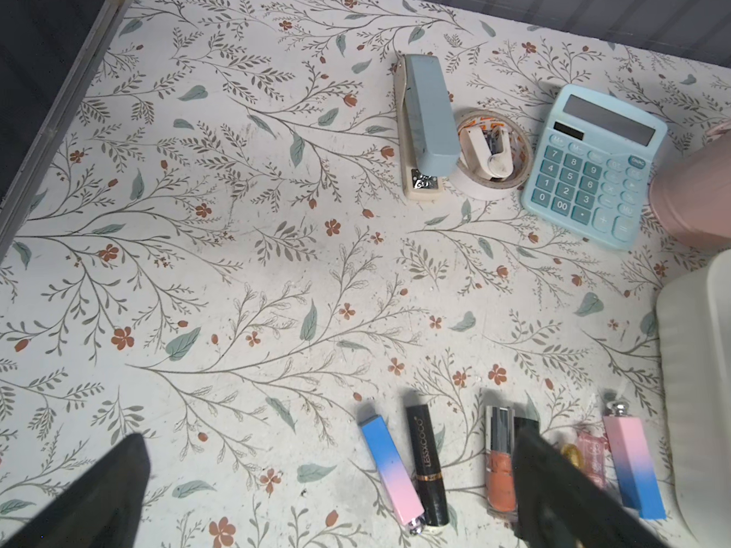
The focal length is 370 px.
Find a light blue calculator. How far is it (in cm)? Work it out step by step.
Location: (602, 138)
Opposite edges: (574, 231), (616, 98)
Apparent size = √((616 − 574)² + (231 − 98)²) = 139 px
True size ≈ 14.8 cm
Depth = focal length × true size / apparent size = 370 × 14.8 / 139 = 39.4 cm
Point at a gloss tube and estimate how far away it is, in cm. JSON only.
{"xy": [395, 479], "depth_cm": 27.6}
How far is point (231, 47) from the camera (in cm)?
43.0
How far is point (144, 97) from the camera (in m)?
0.40
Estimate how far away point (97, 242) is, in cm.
33.8
